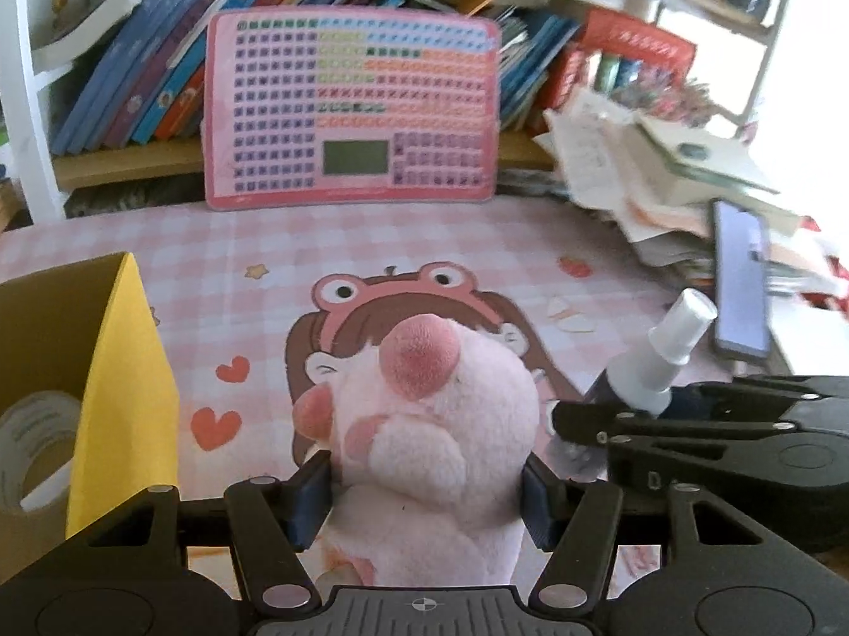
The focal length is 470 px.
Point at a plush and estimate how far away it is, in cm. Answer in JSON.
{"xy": [432, 414], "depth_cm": 11.5}
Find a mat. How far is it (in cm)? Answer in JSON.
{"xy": [362, 250], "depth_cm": 42.2}
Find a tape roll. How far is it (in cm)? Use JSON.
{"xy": [31, 452], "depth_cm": 21.5}
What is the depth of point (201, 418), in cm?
27.6
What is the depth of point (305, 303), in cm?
36.2
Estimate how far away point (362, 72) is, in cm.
42.5
